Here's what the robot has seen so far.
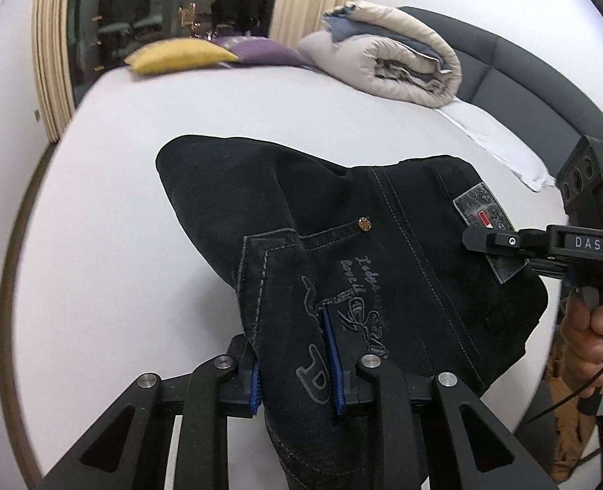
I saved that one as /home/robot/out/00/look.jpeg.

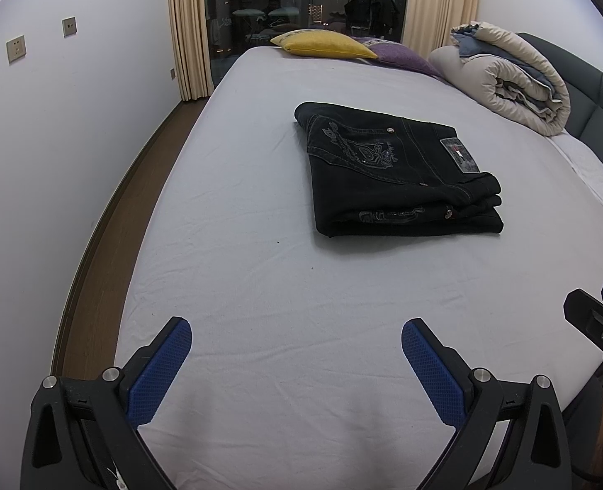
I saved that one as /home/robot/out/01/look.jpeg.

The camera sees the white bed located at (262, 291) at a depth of 240 millimeters.
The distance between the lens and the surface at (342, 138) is 338 millimeters.
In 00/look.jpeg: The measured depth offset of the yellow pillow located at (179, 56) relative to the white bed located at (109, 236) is 406 millimeters.
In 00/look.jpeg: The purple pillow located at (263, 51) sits 900 millimeters from the camera.
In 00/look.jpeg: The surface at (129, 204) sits 338 millimeters from the camera.
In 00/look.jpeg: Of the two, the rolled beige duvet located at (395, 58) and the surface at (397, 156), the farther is the rolled beige duvet located at (395, 58).
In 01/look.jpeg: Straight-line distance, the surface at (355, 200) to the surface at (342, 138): 131 millimeters.
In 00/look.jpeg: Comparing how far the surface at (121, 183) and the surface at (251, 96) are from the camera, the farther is the surface at (251, 96).
